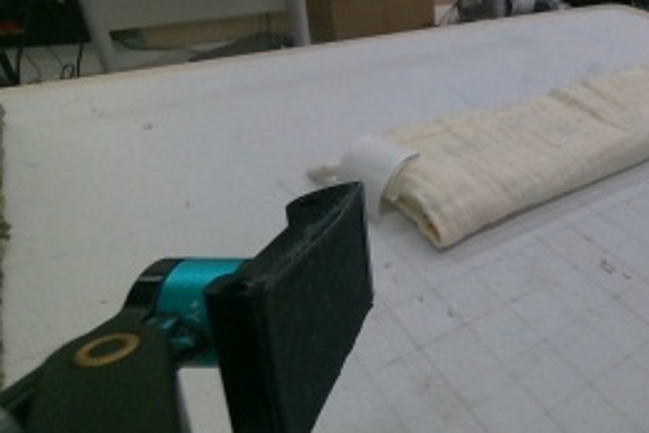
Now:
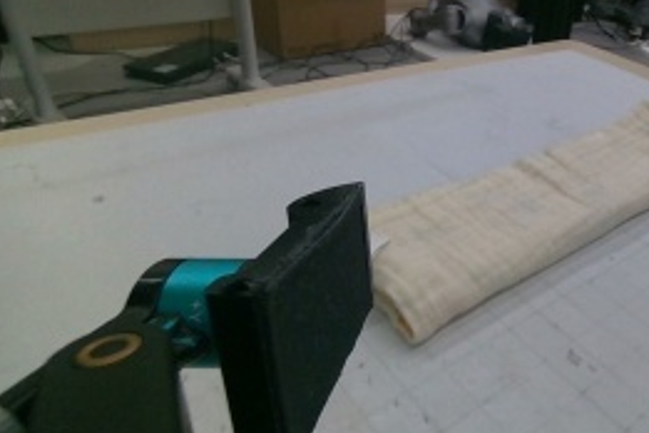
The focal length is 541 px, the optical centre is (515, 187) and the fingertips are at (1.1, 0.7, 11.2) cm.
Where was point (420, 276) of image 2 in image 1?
[449, 183]
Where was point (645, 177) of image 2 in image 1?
out of view
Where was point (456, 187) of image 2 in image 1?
[489, 112]
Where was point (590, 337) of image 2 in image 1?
[625, 249]
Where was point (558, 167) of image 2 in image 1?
[595, 97]
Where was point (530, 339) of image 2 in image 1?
[562, 249]
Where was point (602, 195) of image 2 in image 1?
[642, 121]
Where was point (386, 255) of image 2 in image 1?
[415, 165]
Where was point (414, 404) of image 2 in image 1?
[438, 300]
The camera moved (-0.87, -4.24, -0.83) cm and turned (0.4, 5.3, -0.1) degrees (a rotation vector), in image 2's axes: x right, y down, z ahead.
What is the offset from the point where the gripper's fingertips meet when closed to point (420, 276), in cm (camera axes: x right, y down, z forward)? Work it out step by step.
Same point in image 1: (449, 183)
Lens distortion: small
Without the rotation = (449, 183) rotated by (-0.4, -5.3, 0.1) degrees = (397, 187)
Disparity in y = 187 - 276 = -89 px
Pixels from centre = 187 - 187 = 0 px
Depth = (focal length * move down - pixels from centre * move ahead) / disparity = (541 * (-4.24) - 0 * (-0.83)) / (-89) = (-2293.84 - 0) / (-89) = -2293.84 / (-89) = 25.8 cm
Right of the camera = (x - centre x) * depth / focal length = (420 - 515) * 25.8 / 541 = -4.5 cm
Down from the camera = (y - centre y) * depth / focal length = (276 - 187) * 25.8 / 541 = 4.2 cm
Offset = (right, down, depth) - fingertips = (-4.5, 4.2, 25.8) - (1.1, 0.7, 11.2) = (-5.6, 3.5, 14.6) cm
Between the fingers? no
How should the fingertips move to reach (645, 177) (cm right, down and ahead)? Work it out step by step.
Same point in image 1: out of view, so can't triangulate
Estimated depth ≈ 37.0 cm
Right of the camera = (x - centre x) * depth / focal length = (645 - 515) * 37.0 / 541 = 8.9 cm
Down from the camera = (y - centre y) * depth / focal length = (177 - 187) * 37.0 / 541 = -0.7 cm
Offset = (right, down, depth) - fingertips = (8.9, -0.7, 37.0) - (1.1, 0.7, 11.2) = (7.8, -1.4, 25.8) cm
Between the fingers? no
